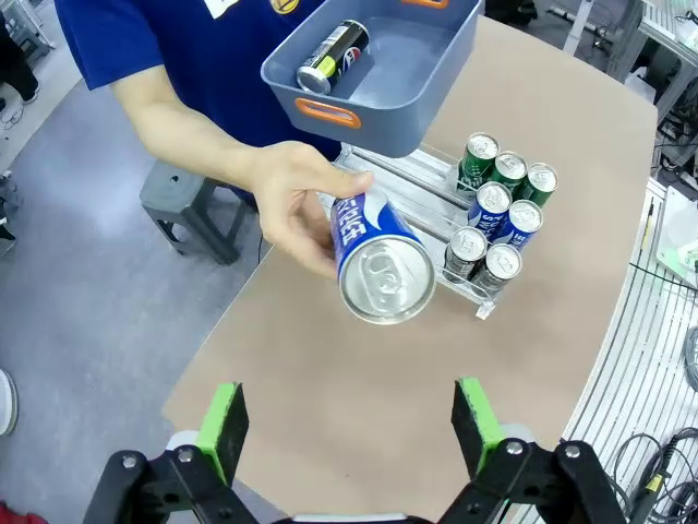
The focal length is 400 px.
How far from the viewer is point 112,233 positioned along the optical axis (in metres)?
1.75

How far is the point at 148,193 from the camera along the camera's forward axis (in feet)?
4.30

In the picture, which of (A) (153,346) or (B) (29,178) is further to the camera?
(B) (29,178)

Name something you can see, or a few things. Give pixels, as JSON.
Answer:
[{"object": "blue slim can", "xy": [376, 269]}]

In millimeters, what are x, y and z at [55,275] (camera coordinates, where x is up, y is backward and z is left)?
(-56, -1691, 1593)

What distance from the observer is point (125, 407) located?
1.44 m

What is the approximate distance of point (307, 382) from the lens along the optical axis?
0.61 meters

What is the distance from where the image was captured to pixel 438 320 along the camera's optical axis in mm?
624

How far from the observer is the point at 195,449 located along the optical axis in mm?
93

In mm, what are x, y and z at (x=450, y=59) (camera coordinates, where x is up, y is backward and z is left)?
(237, -400, -115)

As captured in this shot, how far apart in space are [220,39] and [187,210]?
3.030 ft

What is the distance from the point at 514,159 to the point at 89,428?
6.259 feet

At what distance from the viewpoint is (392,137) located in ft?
1.31

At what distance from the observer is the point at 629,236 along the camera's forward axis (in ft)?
2.10

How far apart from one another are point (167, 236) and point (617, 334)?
1.62 m

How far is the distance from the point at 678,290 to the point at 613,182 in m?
0.35

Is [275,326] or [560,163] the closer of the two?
[275,326]

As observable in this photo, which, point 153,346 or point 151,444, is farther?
point 153,346
